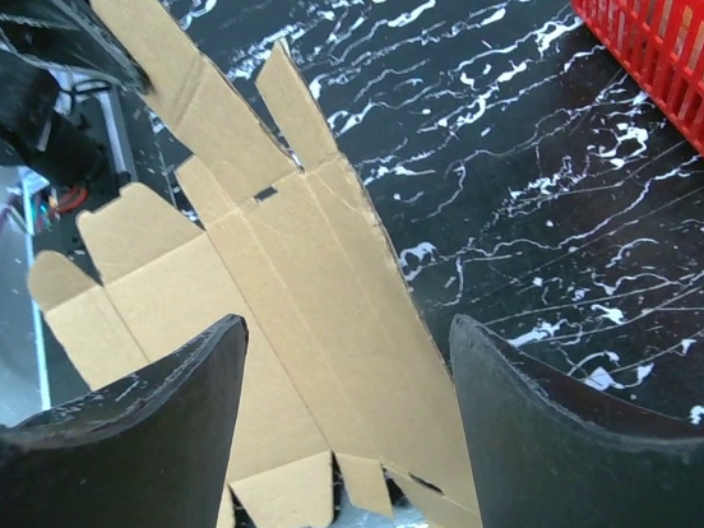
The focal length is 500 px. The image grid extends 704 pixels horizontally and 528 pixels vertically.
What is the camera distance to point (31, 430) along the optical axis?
0.220 feet

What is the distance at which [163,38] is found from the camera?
0.197 m

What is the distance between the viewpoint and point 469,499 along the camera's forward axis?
0.868ft

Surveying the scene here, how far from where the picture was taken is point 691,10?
0.976 feet

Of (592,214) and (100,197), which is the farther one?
(100,197)

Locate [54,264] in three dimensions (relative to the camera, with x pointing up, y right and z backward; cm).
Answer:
(0.0, -17.7, -29.6)

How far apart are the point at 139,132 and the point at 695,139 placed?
0.526 m

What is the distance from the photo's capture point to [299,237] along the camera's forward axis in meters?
0.227

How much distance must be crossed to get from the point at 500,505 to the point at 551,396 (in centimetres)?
3.1

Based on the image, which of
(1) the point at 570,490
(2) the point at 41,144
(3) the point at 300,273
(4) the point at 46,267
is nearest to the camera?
(1) the point at 570,490

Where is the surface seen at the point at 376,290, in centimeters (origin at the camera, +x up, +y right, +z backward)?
(-1.1, 1.0, -20.6)

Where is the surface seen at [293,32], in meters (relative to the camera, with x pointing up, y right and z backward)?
(0.254, -0.064, -0.545)

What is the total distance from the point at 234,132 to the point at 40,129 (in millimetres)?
339

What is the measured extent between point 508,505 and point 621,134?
38.3cm

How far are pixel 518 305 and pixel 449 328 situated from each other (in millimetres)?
53

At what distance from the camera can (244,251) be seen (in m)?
0.270

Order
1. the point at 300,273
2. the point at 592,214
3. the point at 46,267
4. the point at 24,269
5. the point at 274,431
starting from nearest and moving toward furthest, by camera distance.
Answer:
the point at 300,273
the point at 46,267
the point at 274,431
the point at 592,214
the point at 24,269

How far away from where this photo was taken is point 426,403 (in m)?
0.233

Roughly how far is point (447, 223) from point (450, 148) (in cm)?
7.3

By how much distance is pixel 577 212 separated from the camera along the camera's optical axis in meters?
0.382

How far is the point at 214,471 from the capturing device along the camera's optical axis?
114 millimetres

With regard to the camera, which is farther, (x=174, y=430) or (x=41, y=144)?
(x=41, y=144)

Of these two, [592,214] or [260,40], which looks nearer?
[592,214]
